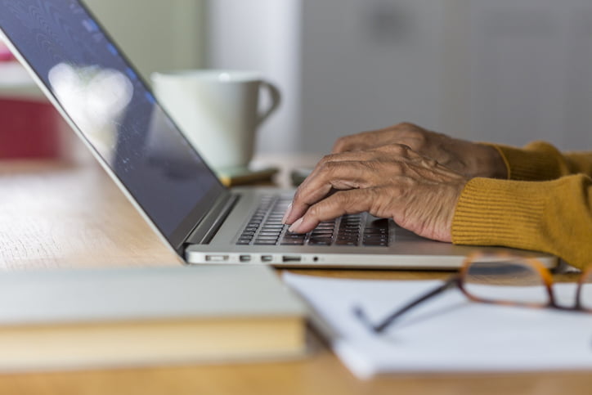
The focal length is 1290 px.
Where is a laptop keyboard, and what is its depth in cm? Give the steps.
Location: (318, 235)
Opposite edges: (248, 224), (387, 234)
Apparent span = √((387 - 248)² + (234 - 224)²) = 139 px
Real span ≈ 9.1 cm
Depth = focal length · real span / apparent span = 1290 · 9.1 / 139 = 84.5 cm
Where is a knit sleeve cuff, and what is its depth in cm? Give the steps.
Location: (498, 213)
Opposite edges: (452, 221), (544, 204)
Apparent span = √((544 - 452)² + (221 - 204)²) = 94 px
Real span ≈ 5.8 cm
Depth = focal length · real span / apparent span = 1290 · 5.8 / 94 = 79.6 cm
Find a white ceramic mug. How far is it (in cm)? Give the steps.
Location: (216, 110)
Opposite edges: (152, 74), (253, 132)
Apparent span = √((253 - 152)² + (132 - 74)²) = 116 px
Real span ≈ 10.3 cm
Depth = focal length · real span / apparent span = 1290 · 10.3 / 116 = 114.5 cm
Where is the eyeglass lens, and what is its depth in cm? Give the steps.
Location: (505, 282)
Opposite edges: (464, 276), (546, 288)
Apparent span = √((546 - 464)² + (288 - 276)²) = 83 px
Real span ≈ 4.7 cm
Depth = focal length · real span / apparent span = 1290 · 4.7 / 83 = 73.0 cm
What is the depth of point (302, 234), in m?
0.829
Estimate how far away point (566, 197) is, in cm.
81.0
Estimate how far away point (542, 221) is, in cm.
80.1
